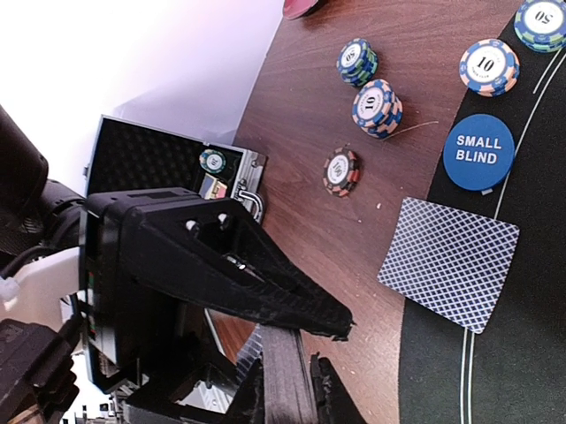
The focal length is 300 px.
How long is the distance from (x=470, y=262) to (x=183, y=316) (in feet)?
0.521

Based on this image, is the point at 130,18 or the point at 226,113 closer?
the point at 130,18

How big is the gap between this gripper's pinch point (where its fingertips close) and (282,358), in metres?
0.019

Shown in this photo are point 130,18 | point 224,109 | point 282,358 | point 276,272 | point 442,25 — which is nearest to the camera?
point 282,358

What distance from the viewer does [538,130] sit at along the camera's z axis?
12.2 cm

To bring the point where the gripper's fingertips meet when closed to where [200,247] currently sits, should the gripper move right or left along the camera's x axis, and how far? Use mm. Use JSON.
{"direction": "left", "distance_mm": 29}

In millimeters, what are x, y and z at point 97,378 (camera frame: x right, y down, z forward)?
(-93, 82, 110)

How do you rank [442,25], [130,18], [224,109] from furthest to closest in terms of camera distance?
[224,109] > [130,18] > [442,25]

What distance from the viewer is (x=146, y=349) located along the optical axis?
0.383 feet

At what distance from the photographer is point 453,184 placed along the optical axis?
168 mm

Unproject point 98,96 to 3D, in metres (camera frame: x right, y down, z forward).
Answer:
(-0.337, -0.203, 0.438)

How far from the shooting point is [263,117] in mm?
430

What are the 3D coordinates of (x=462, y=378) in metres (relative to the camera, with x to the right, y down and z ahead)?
(0.100, 0.096, 0.133)

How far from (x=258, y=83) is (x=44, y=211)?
0.421 metres

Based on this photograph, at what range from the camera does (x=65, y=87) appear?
1.311 feet

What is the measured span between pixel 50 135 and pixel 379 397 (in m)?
0.613

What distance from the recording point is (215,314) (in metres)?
0.446

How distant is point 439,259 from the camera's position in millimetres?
167

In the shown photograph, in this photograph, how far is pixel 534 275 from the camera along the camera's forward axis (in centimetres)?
11.5

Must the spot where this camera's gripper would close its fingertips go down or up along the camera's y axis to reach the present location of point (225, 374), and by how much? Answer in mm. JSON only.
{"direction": "down", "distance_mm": 32}

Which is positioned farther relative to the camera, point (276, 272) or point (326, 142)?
point (326, 142)

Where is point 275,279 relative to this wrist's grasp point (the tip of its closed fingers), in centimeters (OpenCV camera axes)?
(-0.6, -2.7, 2.5)

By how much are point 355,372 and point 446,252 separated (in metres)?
0.115

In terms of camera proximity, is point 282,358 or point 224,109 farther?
point 224,109

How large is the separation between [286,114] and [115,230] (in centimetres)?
31.9

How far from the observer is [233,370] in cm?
14.6

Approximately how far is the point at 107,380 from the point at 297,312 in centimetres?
10.8
